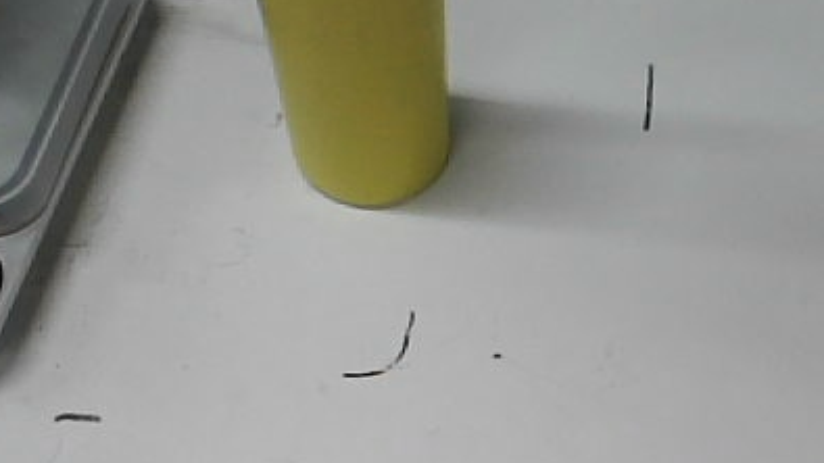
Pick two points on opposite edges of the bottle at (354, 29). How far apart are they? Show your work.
Physical size ≈ 6.0 cm
Edges: (266, 32), (445, 26)
Size in the image = √((445 - 266)² + (32 - 26)²) = 179 px
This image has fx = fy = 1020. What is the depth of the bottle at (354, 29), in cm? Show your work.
Depth = focal length × physical size / size in the image = 1020 × 6.0 / 179 = 34.2 cm
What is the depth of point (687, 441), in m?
0.371
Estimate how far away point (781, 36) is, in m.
0.476
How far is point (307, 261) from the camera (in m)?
0.401
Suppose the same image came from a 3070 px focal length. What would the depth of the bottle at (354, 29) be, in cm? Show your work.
Depth = focal length × physical size / size in the image = 3070 × 6.0 / 179 = 102.9 cm
